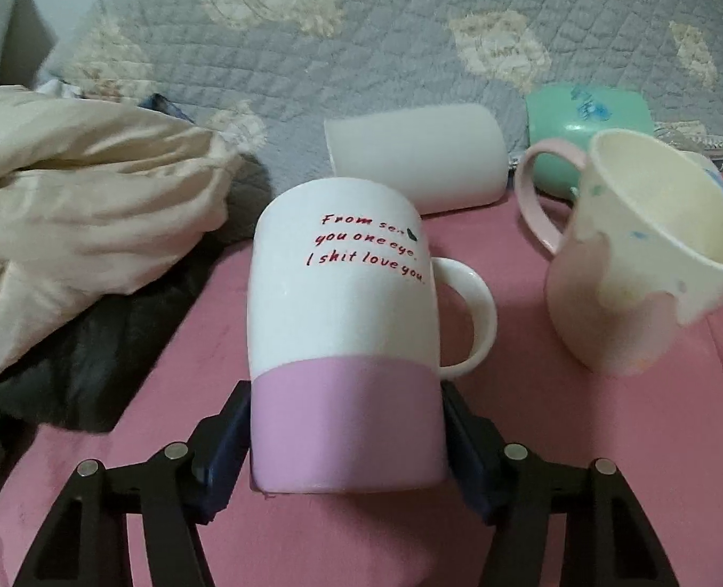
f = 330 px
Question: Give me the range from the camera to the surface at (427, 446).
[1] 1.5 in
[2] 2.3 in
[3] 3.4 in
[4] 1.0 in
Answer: 3

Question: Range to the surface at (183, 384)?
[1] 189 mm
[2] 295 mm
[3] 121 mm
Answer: 1

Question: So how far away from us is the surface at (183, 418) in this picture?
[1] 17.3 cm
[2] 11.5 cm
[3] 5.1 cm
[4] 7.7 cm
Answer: 1

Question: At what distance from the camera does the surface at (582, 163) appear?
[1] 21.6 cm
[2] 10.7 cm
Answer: 2

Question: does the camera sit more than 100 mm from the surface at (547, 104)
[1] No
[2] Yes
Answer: 2

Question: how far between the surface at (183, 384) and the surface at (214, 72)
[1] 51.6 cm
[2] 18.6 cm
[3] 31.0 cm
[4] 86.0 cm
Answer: 3

